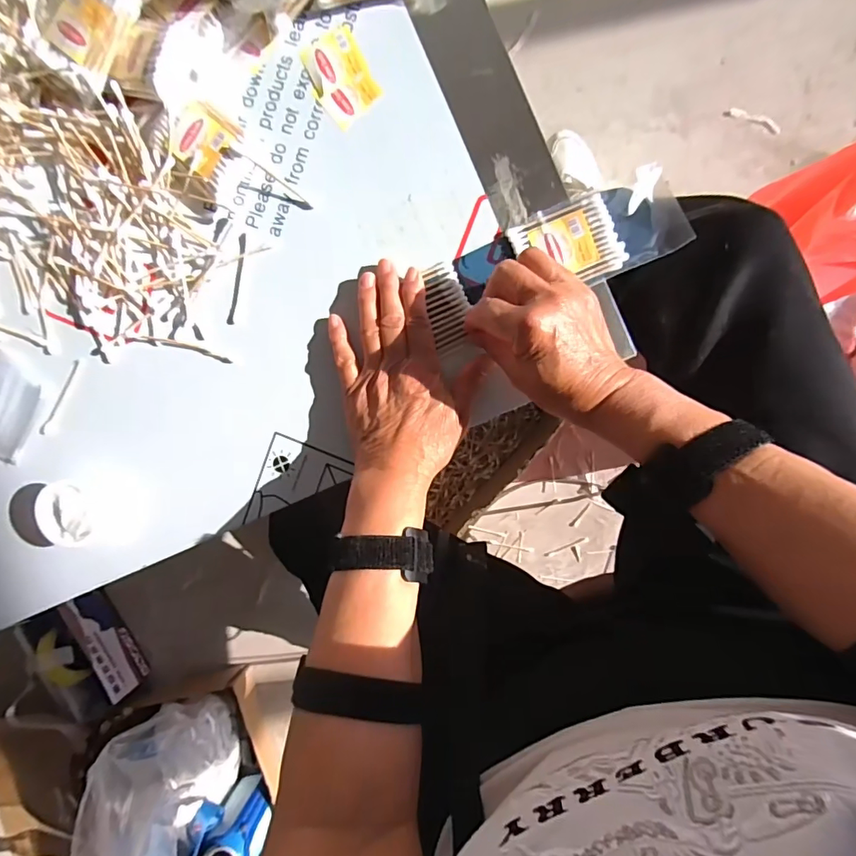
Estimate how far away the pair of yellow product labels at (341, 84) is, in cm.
37.6
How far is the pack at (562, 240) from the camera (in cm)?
36.5
